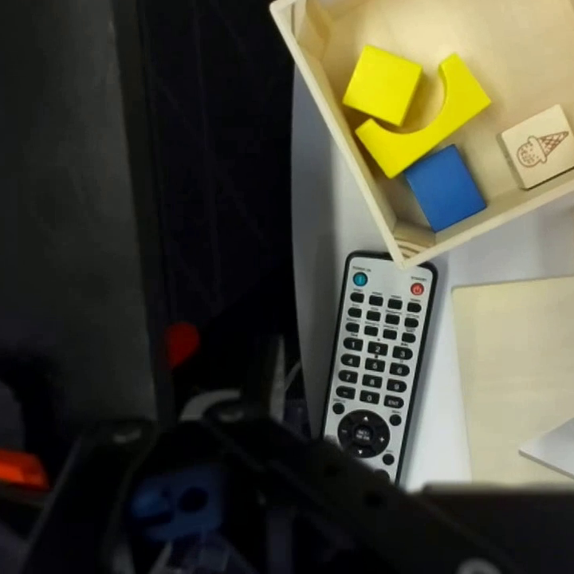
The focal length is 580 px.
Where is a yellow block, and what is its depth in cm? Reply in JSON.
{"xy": [384, 84], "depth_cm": 28.4}
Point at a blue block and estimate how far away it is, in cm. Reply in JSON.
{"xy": [446, 188], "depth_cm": 30.4}
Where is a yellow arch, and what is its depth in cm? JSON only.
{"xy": [424, 131], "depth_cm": 28.9}
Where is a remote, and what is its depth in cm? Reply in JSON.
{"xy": [375, 359], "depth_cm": 32.8}
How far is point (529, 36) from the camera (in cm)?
29.3
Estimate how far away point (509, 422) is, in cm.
21.3
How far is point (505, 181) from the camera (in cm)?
31.3
